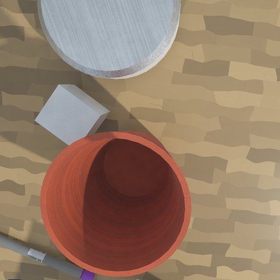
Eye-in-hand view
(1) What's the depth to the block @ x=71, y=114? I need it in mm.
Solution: Around 200 millimeters
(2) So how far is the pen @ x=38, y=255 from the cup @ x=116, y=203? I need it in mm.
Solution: Around 81 millimeters
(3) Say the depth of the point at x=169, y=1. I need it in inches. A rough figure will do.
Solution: Around 7 inches
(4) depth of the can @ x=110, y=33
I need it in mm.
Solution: Around 186 millimeters
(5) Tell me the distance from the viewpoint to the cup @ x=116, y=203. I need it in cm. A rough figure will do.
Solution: Around 22 centimeters
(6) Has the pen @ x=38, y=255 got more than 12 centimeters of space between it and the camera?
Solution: Yes
